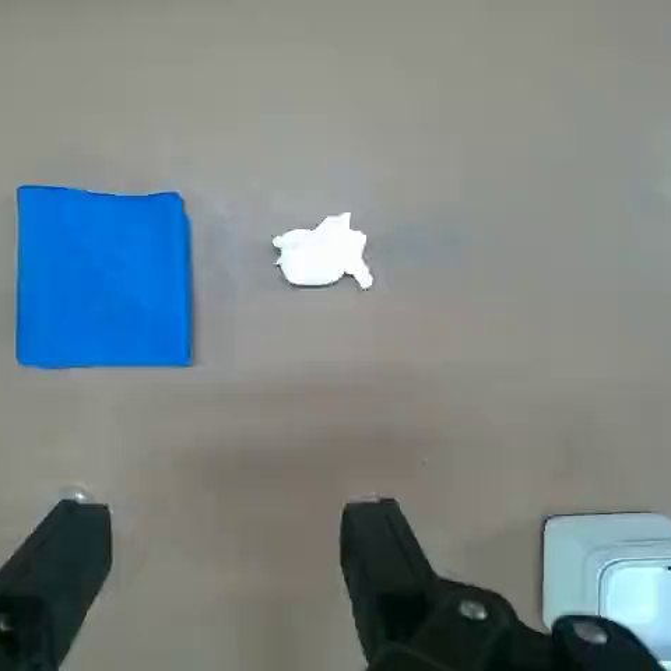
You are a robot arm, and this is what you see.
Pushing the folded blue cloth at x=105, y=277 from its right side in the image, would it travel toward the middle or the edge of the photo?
the edge
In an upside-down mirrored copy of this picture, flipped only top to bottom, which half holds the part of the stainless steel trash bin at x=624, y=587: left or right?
right
